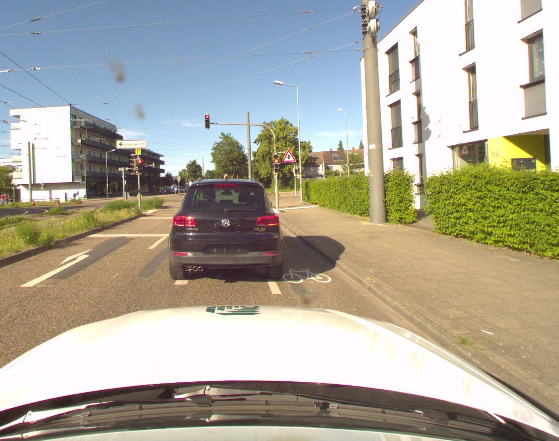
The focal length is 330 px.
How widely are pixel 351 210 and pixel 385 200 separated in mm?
3357

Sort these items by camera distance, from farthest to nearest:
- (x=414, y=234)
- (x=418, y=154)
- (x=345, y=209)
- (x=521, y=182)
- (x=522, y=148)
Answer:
1. (x=418, y=154)
2. (x=345, y=209)
3. (x=522, y=148)
4. (x=414, y=234)
5. (x=521, y=182)

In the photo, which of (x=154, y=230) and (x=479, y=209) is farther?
(x=154, y=230)

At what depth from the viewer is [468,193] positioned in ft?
25.8

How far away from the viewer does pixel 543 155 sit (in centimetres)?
1166

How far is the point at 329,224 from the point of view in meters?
11.5

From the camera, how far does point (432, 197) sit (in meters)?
9.17

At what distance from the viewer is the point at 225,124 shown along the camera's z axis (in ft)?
62.2

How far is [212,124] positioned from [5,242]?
533 inches

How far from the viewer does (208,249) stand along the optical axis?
4.73 m

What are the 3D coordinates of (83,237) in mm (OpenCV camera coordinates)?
(-5830, 533, 8991)

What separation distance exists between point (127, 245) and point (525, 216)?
8457mm

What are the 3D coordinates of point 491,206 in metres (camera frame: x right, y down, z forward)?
(4.14, -0.34, 7.35)

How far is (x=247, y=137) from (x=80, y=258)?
1812 inches

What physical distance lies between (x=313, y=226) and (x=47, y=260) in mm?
7634

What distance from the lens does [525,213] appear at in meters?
6.63

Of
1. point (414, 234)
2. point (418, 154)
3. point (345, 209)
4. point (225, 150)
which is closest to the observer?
point (414, 234)

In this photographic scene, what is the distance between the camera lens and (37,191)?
5233 centimetres

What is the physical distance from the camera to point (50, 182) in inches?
1996

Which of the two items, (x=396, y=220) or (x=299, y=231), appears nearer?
(x=299, y=231)

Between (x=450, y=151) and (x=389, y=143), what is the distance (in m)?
4.74

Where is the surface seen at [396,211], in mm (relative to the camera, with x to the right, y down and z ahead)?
(3605, -338, 11266)

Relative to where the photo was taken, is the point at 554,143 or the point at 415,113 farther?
the point at 415,113
